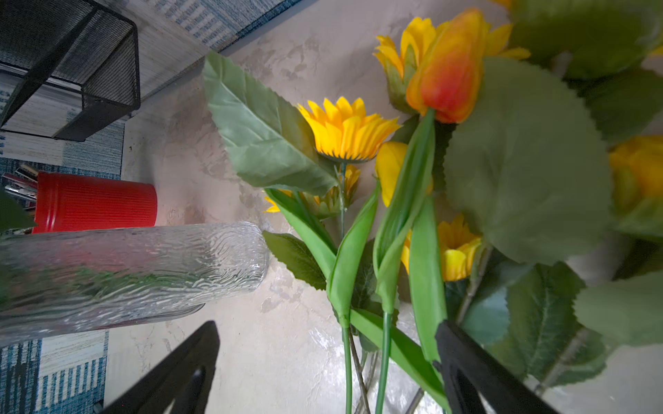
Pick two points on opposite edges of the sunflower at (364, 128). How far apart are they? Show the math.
Real span: about 5.7 cm
Edge pixels: (312, 131), (399, 127)
Apparent span = sqrt((399 - 312)^2 + (131 - 127)^2) = 87 px
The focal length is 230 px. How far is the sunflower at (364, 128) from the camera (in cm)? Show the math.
Depth = focal length * real span / apparent span = 230 * 5.7 / 87 = 15.1 cm
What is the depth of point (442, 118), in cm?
12.1
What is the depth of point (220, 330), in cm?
33.0
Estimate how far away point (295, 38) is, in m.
0.286
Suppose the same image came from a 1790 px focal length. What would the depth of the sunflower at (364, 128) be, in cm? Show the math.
Depth = focal length * real span / apparent span = 1790 * 5.7 / 87 = 117.3 cm
